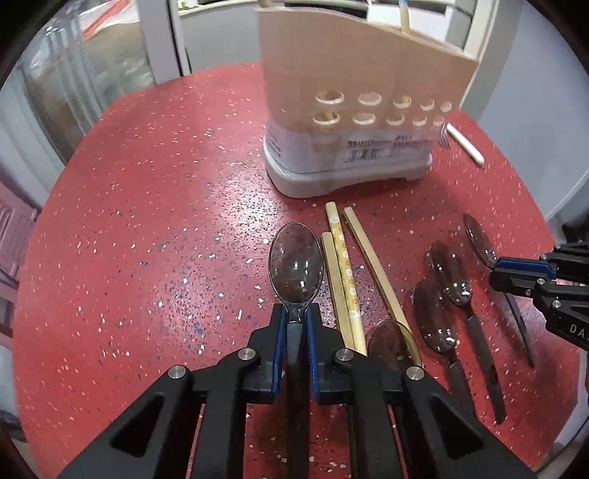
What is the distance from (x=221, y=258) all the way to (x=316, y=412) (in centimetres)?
11.3

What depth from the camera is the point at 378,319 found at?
0.424ft

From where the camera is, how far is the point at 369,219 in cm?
16.3

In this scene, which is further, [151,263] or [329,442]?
[151,263]

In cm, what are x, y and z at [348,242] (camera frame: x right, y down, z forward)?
(3.5, -0.7, 15.4)

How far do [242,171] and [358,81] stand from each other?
0.123 meters

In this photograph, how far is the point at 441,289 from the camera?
129 mm

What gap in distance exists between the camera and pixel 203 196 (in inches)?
6.69

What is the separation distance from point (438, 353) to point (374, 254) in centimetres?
7.9

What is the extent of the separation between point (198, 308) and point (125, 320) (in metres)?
0.061

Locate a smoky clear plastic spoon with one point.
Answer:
(296, 264)

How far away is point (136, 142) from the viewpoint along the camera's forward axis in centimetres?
21.6

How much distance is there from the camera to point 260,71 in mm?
316

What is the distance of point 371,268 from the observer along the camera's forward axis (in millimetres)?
140

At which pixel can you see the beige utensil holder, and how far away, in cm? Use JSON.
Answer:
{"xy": [353, 122], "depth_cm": 11.7}

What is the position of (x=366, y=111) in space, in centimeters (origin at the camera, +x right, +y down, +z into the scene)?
(4.1, -8.2, 11.0)

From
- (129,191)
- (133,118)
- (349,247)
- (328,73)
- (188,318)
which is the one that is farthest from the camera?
(133,118)

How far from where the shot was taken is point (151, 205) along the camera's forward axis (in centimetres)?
16.6

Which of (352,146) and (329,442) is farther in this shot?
(352,146)
